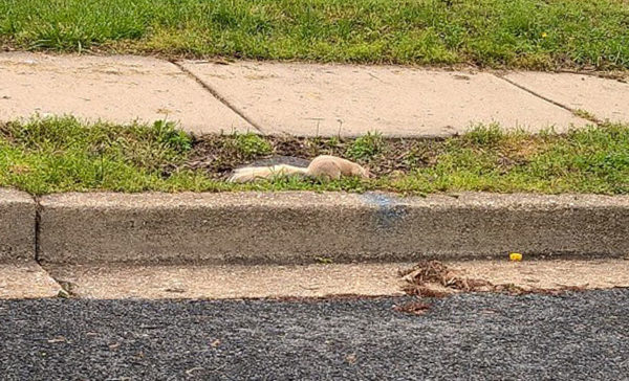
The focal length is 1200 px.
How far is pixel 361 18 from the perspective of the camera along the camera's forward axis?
7.09 metres

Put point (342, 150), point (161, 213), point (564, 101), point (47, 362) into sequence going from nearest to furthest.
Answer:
point (47, 362) → point (161, 213) → point (342, 150) → point (564, 101)

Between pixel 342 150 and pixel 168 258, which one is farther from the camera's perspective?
pixel 342 150

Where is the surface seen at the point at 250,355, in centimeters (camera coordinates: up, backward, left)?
(-47, -342, 18)

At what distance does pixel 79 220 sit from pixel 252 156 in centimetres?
101

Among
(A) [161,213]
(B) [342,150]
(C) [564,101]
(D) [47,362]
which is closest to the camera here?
(D) [47,362]

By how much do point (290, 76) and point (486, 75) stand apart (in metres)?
1.14

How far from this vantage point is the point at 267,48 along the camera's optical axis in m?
6.49

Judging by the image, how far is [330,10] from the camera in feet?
23.3

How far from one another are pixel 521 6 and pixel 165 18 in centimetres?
245

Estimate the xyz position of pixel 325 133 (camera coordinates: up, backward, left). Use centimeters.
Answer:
(25, -521, -5)

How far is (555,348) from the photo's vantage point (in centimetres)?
365

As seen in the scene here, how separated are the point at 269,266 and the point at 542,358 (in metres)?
1.11

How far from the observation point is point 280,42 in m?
6.59

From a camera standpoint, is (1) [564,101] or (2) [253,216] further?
(1) [564,101]

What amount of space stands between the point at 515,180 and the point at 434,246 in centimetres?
54

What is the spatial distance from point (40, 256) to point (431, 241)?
140cm

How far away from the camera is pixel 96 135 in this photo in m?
4.74

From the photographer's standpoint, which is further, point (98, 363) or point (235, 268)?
point (235, 268)

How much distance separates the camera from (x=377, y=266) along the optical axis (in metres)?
4.35

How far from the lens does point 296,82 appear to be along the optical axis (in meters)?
6.07

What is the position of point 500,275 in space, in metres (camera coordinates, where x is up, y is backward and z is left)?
(-0.31, -4.32, -0.67)

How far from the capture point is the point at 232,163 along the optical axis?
4.80 metres
